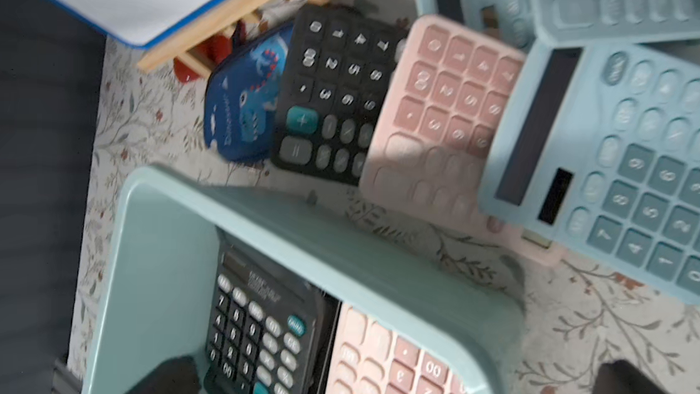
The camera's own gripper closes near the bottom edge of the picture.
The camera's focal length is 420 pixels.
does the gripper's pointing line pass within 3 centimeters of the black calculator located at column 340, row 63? Nope
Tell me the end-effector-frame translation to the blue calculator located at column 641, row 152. 14.0 centimeters to the right, 2.8 centimeters down, 15.7 centimeters forward
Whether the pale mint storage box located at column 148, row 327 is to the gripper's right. Nope
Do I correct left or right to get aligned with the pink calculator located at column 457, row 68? right
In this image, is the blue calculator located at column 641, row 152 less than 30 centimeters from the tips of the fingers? Yep
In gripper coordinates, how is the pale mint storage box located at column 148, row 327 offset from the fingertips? 20.2 centimeters to the left, 18.6 centimeters down, 17.5 centimeters forward
